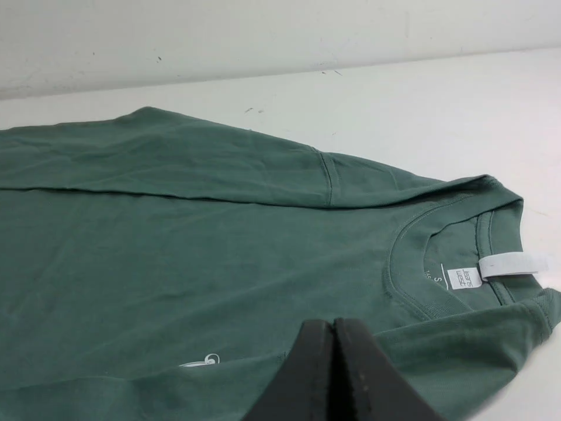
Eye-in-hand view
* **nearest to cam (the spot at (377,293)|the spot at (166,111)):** The spot at (377,293)
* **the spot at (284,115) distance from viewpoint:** 24.5 inches
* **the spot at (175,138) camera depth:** 21.8 inches
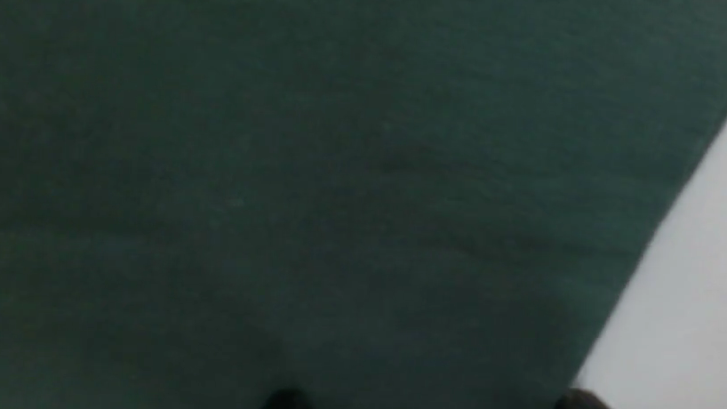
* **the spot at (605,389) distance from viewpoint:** 4.6 inches
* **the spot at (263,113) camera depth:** 3.6 inches
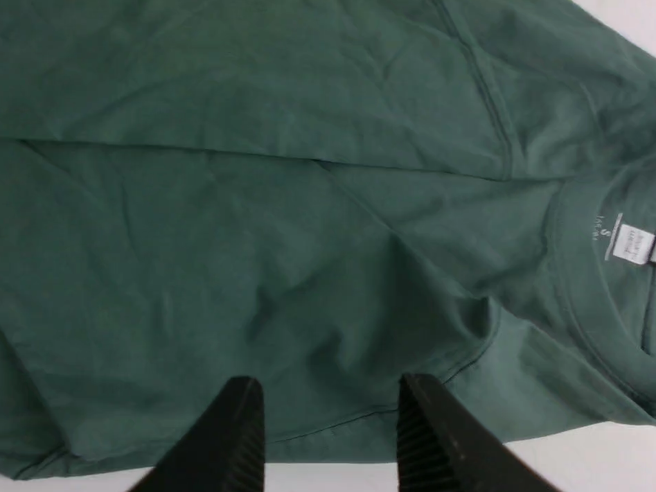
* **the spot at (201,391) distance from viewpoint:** 13.2 inches
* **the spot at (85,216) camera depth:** 13.5 inches
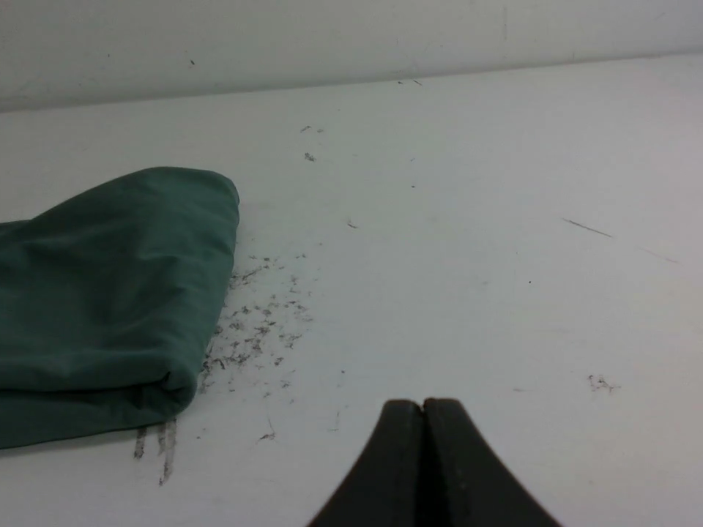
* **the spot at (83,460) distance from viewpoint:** 12.5 inches
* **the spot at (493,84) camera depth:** 27.7 inches
